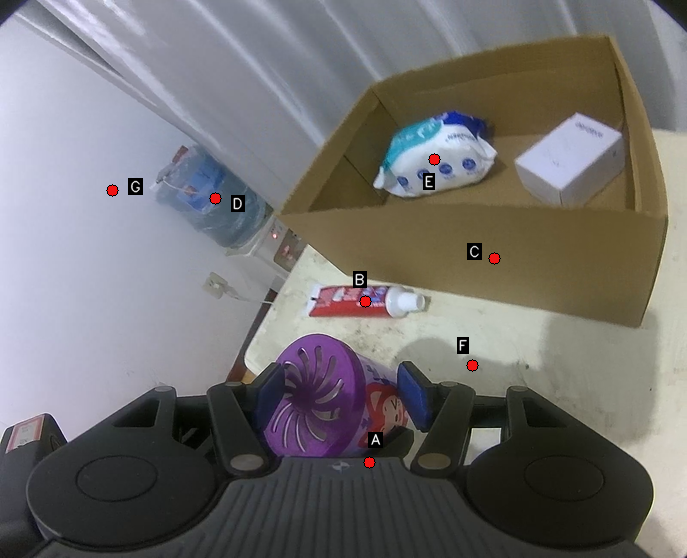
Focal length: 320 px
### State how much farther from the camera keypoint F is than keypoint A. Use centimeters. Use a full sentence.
Measured from the camera, keypoint F sits behind keypoint A by 16.5cm.

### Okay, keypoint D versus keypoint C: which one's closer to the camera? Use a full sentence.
Comparing keypoint D with keypoint C, the nearer to the camera is keypoint C.

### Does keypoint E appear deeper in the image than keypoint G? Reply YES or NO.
NO

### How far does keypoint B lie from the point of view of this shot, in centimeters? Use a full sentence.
In camera coordinates, keypoint B has a depth of 29.4cm.

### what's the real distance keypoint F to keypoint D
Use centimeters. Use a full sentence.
The real-world distance between keypoint F and keypoint D is approximately 100.2cm.

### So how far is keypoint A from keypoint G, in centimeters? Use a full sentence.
Between keypoint A and keypoint G, the distance is 122.2cm.

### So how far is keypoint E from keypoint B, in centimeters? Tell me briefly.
Straight-line distance, keypoint E to keypoint B: 15.8cm.

